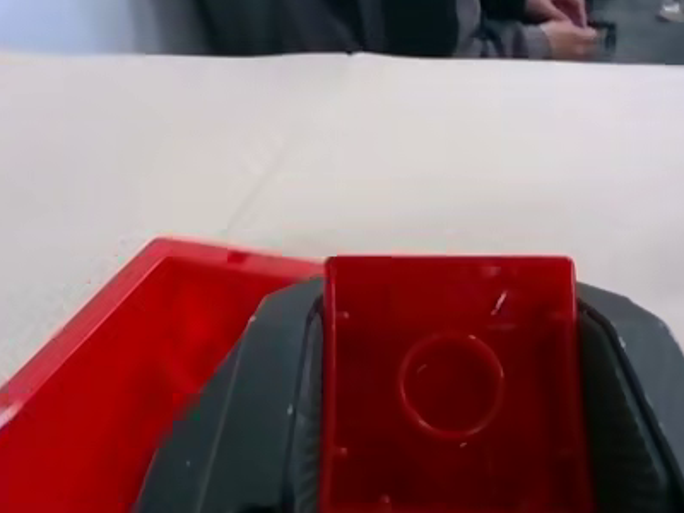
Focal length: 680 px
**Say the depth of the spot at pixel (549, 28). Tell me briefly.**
The spot at pixel (549, 28) sits 101.3 centimeters from the camera.

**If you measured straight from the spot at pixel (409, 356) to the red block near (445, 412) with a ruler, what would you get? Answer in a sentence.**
The distance separating the spot at pixel (409, 356) and the red block near (445, 412) is roughly 0.8 centimeters.

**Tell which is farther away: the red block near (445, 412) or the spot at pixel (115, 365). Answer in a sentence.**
Comparing how far the red block near (445, 412) and the spot at pixel (115, 365) are from the camera, the farther is the spot at pixel (115, 365).

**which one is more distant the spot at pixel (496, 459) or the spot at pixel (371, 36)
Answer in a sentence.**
Seen from the camera, of the spot at pixel (496, 459) and the spot at pixel (371, 36) the further one is the spot at pixel (371, 36).

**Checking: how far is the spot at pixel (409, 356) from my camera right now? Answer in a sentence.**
The scene depth at the spot at pixel (409, 356) is 8.4 centimeters.

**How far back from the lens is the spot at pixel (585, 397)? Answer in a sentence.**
The distance between the lens and the spot at pixel (585, 397) is 7.8 centimeters.

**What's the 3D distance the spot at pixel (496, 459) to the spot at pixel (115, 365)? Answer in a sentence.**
The distance of the spot at pixel (496, 459) from the spot at pixel (115, 365) is about 16.2 centimeters.

